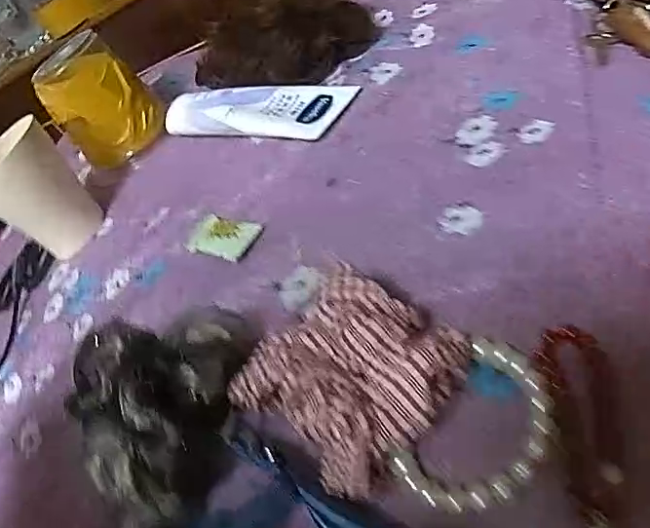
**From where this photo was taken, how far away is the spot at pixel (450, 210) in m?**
about 0.293 meters

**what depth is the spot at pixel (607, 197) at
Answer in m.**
about 0.259 meters

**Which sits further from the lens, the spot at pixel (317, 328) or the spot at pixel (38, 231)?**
the spot at pixel (38, 231)

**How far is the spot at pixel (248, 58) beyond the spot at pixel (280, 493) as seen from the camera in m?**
about 0.224 meters

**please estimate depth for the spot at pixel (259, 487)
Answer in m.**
about 0.236 meters

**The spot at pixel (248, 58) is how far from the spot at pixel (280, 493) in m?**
about 0.338 meters

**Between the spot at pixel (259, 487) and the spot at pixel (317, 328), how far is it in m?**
about 0.071 meters

